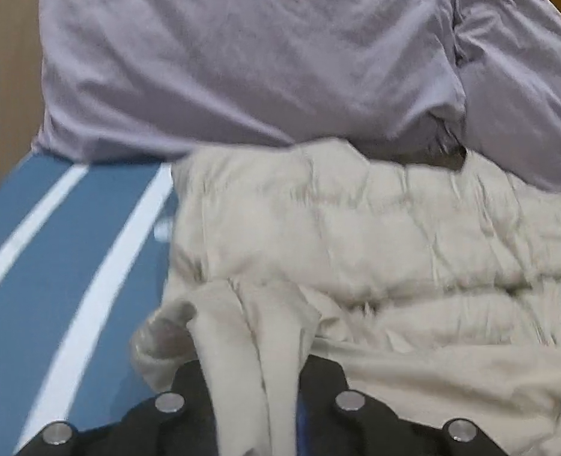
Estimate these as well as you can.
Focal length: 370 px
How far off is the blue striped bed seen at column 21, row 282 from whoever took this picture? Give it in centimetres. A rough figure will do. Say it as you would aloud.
twenty-eight centimetres
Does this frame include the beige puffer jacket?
yep
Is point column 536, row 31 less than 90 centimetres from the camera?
yep
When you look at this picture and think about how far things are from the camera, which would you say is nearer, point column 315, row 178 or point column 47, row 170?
point column 315, row 178
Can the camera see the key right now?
nope
